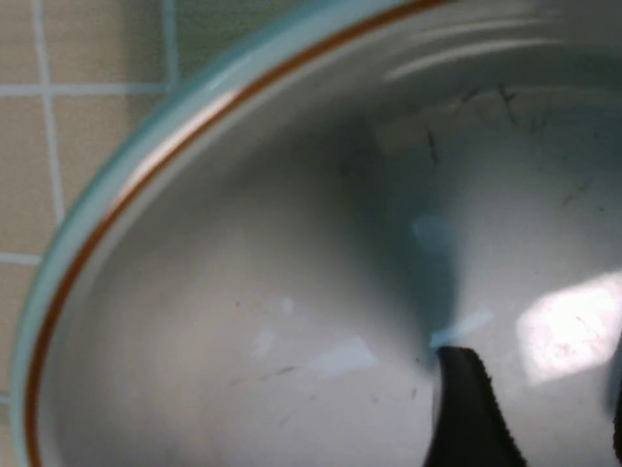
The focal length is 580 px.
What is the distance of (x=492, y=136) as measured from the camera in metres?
0.12

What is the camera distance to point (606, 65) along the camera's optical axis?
110mm

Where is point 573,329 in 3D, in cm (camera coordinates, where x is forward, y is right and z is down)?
(12.6, 5.7, 2.1)

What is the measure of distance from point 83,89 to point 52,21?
0.02m

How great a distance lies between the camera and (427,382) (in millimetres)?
139

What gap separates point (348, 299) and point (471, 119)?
0.05 metres

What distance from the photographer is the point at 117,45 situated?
14.8cm

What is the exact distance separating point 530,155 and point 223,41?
74mm

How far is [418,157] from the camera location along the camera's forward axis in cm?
12.7

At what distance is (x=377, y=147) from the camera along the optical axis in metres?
0.13

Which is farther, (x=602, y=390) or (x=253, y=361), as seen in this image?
(x=253, y=361)

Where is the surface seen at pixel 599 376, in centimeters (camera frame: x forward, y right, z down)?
(12.6, 6.3, 3.1)

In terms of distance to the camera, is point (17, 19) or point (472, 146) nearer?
point (472, 146)

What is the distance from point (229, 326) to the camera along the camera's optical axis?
147mm

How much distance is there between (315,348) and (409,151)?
0.05 metres

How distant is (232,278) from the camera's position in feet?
0.47

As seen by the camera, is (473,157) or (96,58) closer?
(473,157)

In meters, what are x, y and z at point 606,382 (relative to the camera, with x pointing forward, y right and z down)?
(0.126, 0.065, 0.033)

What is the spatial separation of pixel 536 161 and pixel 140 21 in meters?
0.10

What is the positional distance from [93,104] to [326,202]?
0.07 meters

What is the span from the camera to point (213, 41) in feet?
0.46
